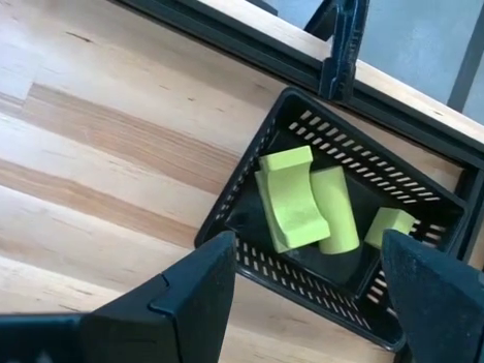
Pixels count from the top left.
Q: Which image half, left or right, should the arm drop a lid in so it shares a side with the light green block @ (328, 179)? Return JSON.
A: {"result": "right"}
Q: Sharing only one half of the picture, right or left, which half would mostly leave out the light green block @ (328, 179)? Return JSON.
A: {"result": "left"}
